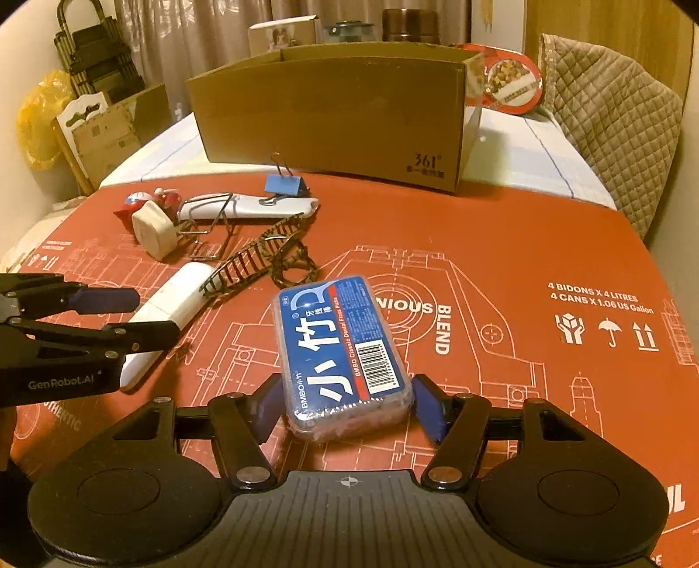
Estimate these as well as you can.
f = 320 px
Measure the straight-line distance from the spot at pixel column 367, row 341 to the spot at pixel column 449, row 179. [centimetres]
Roughly 21.9 cm in a straight line.

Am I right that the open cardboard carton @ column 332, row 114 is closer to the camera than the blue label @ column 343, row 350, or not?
No

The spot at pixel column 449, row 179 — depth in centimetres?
Somewhere near 28.7 cm.

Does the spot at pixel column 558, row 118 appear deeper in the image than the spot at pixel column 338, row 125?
Yes

